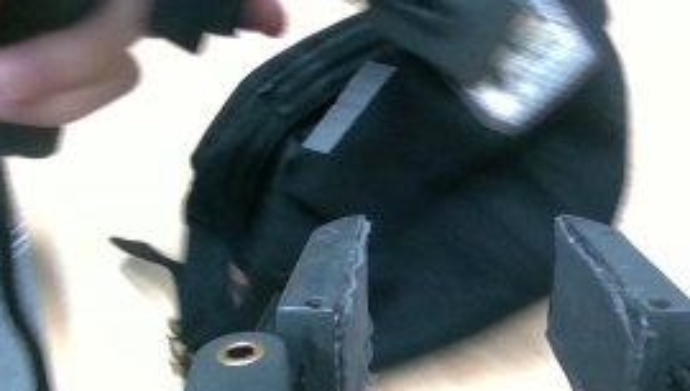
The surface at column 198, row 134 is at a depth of 13 inches.
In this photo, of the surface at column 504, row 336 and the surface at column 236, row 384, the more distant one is the surface at column 504, row 336.
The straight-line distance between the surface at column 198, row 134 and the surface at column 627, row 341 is 11 inches.
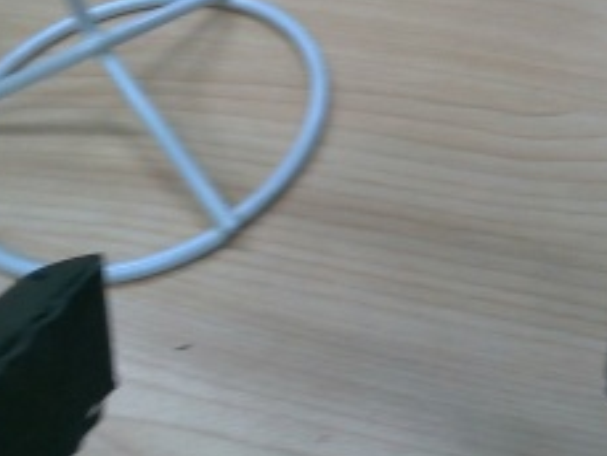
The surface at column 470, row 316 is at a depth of 6 inches.
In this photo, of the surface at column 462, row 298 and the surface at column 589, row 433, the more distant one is the surface at column 462, row 298.
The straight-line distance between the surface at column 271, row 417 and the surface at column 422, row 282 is 2 inches.
